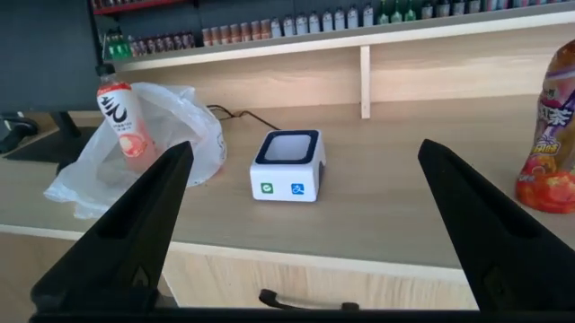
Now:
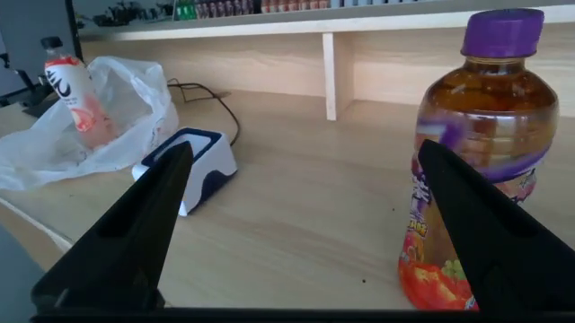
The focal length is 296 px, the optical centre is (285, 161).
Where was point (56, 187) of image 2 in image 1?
hidden
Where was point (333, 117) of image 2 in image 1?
[368, 116]
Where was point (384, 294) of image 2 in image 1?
hidden
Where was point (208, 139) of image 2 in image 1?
[307, 136]
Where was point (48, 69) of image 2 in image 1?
[103, 96]
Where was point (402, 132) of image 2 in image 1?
[430, 118]
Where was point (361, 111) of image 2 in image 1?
[385, 109]
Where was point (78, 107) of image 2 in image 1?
[131, 132]
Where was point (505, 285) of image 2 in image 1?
on the gripper
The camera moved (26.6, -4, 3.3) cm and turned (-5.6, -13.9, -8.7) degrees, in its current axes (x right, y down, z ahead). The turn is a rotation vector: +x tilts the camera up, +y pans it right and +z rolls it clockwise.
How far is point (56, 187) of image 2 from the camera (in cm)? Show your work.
Match in image 1: hidden, so can't triangulate
Depth by eye ≈ 50.3 cm
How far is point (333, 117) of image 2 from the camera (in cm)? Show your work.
Match in image 1: (368, 116)
Lens distortion: small
Without the rotation = (368, 116) rotated by (5.6, 13.9, 8.7) degrees = (465, 100)
Parallax in x = 465 − 333 = 132 px
Pixels from centre = 465 − 285 = 180 px
Depth = (focal length × move right − pixels from centre × move ahead) / parallax = (296 × 26.6 − 180 × 3.3) / 132 = (7873.6 − 594) / 132 = 7279.6 / 132 = 55.1 cm
